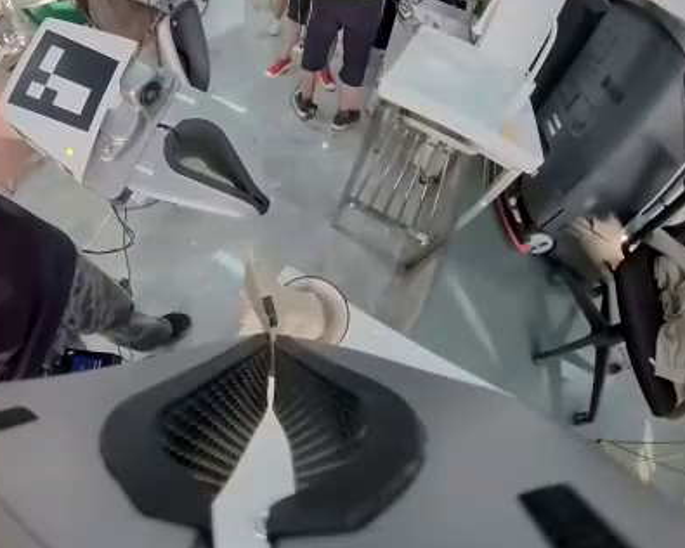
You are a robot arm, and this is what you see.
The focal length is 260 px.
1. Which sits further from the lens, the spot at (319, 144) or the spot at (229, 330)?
The spot at (319, 144) is the farther one.
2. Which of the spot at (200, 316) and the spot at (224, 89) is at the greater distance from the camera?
It's the spot at (224, 89).
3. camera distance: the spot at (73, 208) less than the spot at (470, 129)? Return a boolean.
False
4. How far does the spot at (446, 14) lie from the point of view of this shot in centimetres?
Close to 105.2 cm.
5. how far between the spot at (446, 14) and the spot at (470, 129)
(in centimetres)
roughly 118.1 cm
